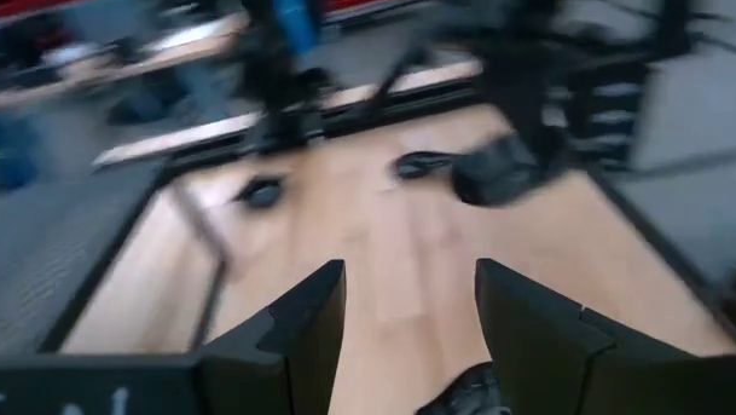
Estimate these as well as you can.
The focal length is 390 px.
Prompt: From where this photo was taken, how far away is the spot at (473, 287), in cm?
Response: 34.2 cm.

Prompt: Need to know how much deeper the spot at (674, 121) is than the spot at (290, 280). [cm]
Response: 126.0 cm.

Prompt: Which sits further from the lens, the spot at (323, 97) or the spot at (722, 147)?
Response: The spot at (722, 147).

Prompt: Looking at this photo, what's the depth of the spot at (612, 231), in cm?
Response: 35.4 cm.

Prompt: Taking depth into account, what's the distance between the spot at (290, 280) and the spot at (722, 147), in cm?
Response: 182.8 cm.

